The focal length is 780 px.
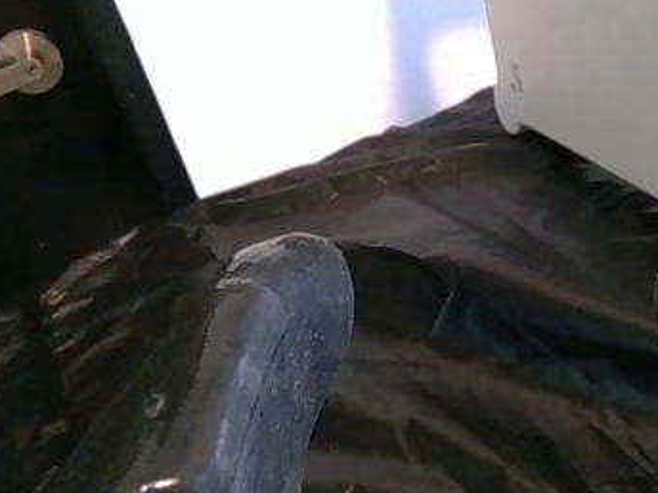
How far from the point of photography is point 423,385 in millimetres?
421

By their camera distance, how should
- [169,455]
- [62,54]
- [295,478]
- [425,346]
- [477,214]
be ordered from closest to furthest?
[169,455] < [295,478] < [425,346] < [477,214] < [62,54]

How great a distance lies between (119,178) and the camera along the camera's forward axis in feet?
2.837

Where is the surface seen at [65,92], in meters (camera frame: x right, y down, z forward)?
(-0.262, -0.156, 0.817)

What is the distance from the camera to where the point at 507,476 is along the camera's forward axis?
351mm

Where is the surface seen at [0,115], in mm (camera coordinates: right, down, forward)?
(-321, -131, 812)

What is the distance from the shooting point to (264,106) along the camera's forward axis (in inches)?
34.07

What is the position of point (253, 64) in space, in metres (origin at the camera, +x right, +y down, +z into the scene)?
(-0.079, -0.198, 0.849)

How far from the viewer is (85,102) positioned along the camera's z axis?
0.825 m

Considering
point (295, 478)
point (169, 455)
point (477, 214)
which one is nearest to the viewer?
point (169, 455)

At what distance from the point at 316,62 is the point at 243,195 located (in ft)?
0.710

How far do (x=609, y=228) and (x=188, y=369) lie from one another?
1.616 ft

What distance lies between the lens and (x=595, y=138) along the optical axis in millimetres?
560

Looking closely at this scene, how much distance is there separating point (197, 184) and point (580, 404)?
58.7cm

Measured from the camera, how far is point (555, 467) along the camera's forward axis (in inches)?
13.54

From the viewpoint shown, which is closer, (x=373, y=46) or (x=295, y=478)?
(x=295, y=478)

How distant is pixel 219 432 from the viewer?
0.065m

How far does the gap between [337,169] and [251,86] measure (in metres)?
0.191

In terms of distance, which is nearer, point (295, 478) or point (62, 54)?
point (295, 478)

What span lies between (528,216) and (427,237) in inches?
3.12

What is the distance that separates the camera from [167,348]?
0.244 ft

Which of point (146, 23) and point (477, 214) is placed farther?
point (146, 23)
